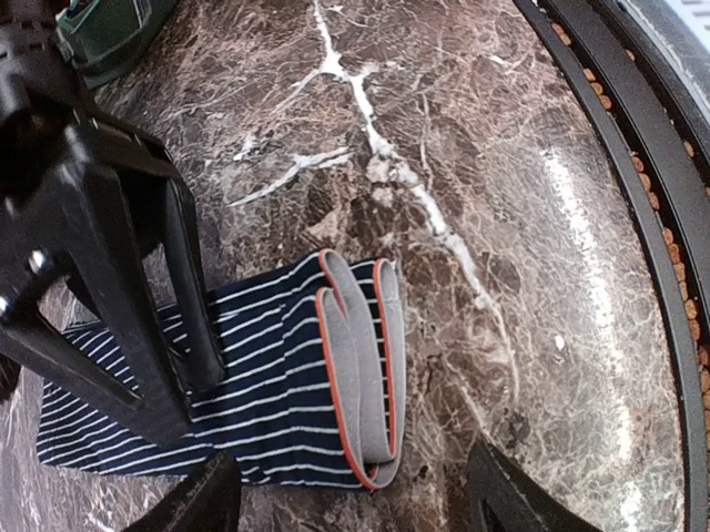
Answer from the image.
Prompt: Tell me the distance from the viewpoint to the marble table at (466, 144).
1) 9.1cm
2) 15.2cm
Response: 2

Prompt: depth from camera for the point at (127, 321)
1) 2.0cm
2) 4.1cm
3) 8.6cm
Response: 3

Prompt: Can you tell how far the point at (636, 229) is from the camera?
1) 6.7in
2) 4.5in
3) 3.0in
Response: 2

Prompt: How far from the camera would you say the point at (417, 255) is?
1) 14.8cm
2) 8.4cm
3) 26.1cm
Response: 1

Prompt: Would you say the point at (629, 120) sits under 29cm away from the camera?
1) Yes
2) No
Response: 1

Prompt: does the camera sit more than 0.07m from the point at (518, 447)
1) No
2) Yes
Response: 2

